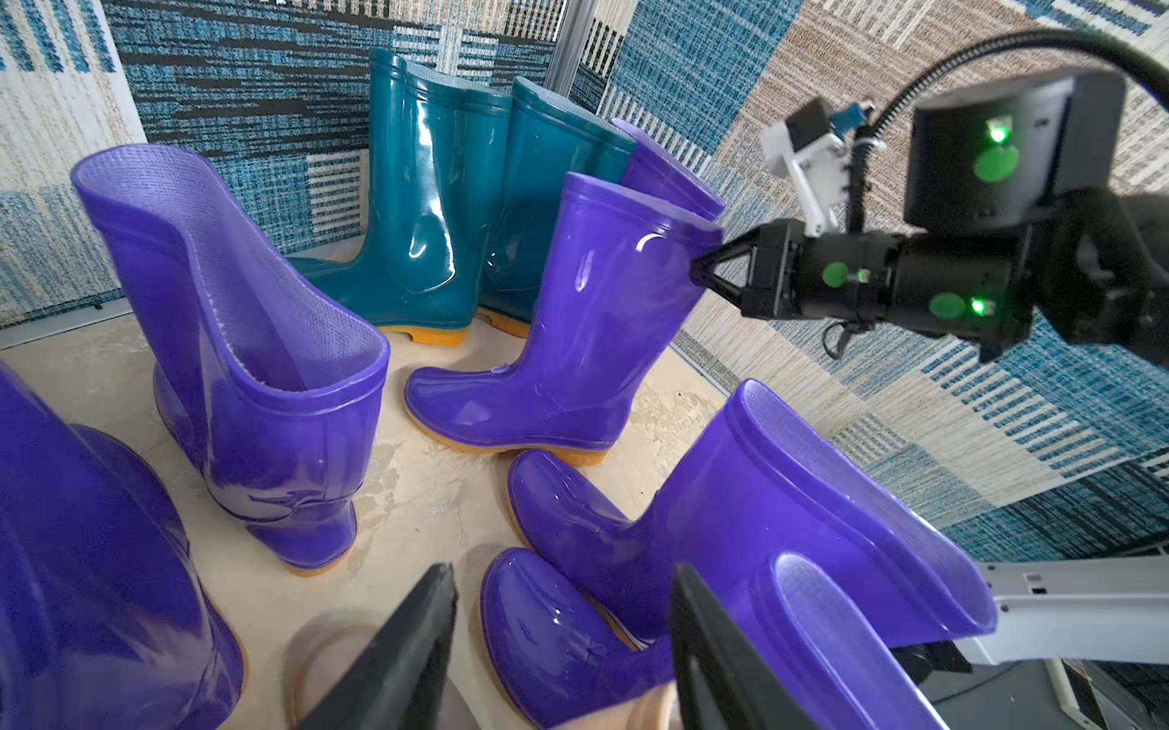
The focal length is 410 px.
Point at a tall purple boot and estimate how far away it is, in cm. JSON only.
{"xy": [588, 329], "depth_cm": 39.2}
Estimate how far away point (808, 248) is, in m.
0.287
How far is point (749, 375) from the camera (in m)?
0.738
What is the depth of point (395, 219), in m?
0.423
